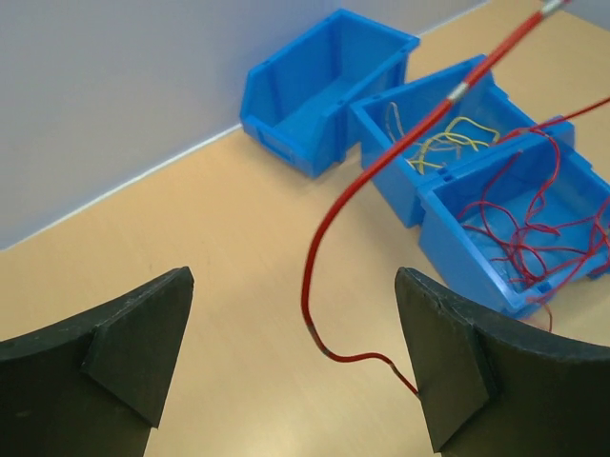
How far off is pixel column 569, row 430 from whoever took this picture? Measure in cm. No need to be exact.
6 cm.

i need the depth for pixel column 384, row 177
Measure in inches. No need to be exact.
19 in.

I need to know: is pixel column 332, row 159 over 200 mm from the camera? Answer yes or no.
Yes.

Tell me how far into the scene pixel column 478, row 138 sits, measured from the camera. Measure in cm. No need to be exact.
56 cm.

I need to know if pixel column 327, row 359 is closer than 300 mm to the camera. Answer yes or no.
No.

